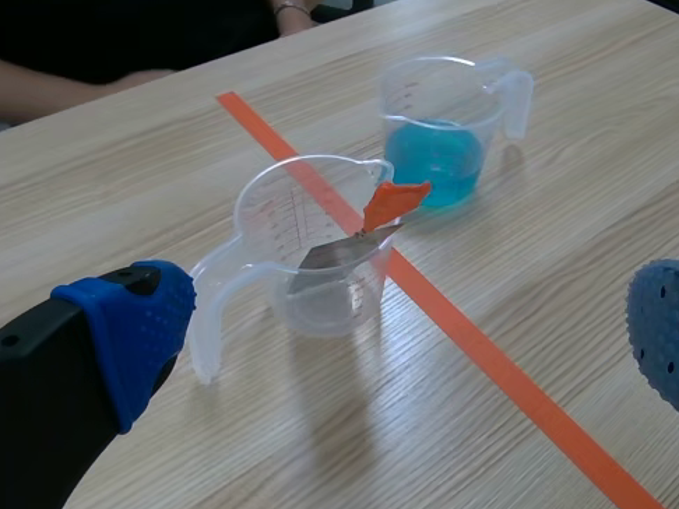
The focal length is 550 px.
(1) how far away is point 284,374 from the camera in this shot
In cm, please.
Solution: approximately 34.0 centimetres
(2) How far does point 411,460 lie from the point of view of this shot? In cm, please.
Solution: approximately 30.3 centimetres
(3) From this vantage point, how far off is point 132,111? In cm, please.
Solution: approximately 51.9 centimetres
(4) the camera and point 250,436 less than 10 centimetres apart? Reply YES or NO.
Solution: NO
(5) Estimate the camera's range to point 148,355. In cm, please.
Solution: approximately 9.9 centimetres
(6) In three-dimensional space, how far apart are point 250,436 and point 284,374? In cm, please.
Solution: approximately 4.3 centimetres
